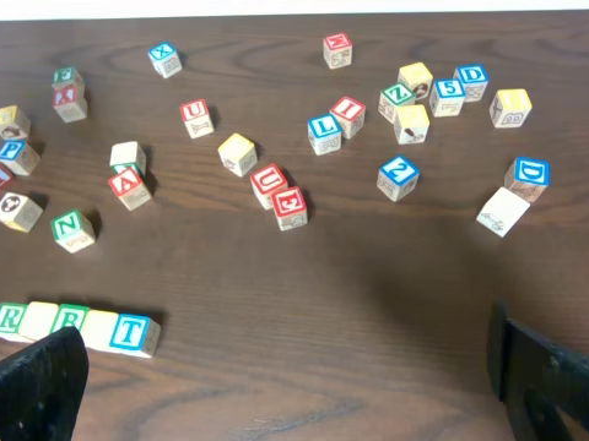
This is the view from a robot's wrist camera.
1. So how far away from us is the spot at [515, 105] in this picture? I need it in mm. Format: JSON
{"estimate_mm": 444}
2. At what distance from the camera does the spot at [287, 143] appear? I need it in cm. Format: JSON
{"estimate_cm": 47.6}
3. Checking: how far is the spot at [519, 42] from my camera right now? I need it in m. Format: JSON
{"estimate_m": 0.537}
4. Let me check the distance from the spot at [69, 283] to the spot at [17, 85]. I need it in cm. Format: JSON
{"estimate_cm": 35.4}
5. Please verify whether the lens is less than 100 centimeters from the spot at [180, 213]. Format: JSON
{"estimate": true}
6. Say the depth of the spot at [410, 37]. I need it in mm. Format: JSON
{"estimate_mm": 557}
